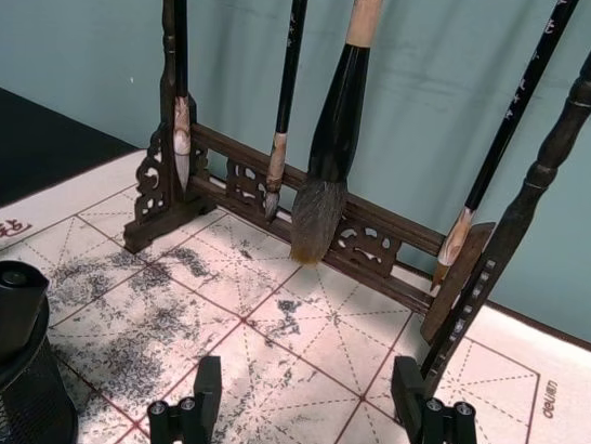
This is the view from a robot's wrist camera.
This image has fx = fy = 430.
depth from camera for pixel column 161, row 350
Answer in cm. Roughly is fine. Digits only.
28
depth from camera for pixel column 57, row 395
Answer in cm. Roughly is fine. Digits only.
21
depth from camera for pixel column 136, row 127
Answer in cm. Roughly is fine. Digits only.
51
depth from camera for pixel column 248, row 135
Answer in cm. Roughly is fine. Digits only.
43
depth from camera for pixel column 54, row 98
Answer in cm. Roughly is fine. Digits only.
55
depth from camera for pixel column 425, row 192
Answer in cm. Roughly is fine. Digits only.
37
